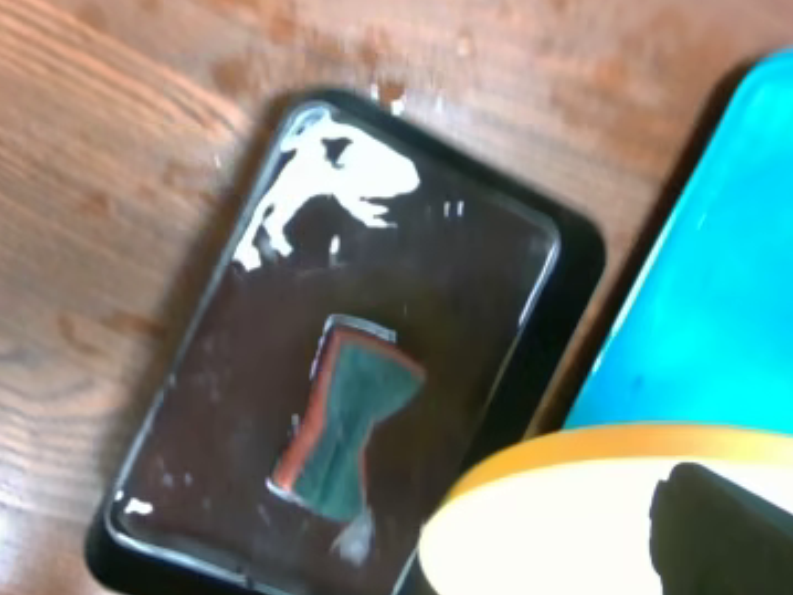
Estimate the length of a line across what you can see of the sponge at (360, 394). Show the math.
True span ≈ 11.1 cm
Endpoints: (315, 515), (385, 328)
Span in pixels = √((385 - 315)² + (515 - 328)²) = 200 px
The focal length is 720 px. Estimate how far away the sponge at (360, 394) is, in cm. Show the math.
Depth = focal length × true span / span in pixels = 720 × 11.1 / 200 = 40.0 cm
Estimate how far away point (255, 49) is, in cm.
37.4
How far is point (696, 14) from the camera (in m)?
0.415
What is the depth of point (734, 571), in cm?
7.8
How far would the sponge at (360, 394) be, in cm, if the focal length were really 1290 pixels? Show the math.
Depth = focal length × true span / span in pixels = 1290 × 11.1 / 200 = 71.6 cm
